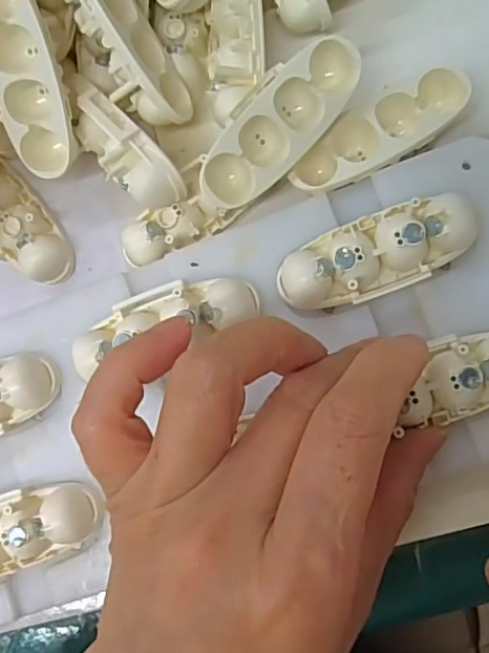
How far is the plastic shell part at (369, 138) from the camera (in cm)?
20.5
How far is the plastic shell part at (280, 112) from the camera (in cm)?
19.8
